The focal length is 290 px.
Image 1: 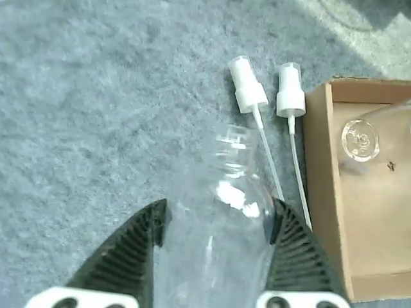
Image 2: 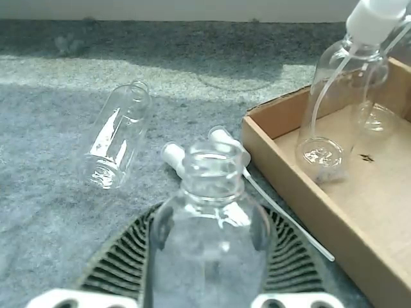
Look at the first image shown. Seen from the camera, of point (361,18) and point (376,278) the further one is point (361,18).
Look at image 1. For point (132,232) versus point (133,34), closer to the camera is point (132,232).
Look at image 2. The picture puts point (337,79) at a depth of 17.8 cm.
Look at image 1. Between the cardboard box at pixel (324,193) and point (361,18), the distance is 17.4 cm.
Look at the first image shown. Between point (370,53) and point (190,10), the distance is 16.7 cm.
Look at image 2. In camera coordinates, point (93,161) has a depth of 24.3 cm.
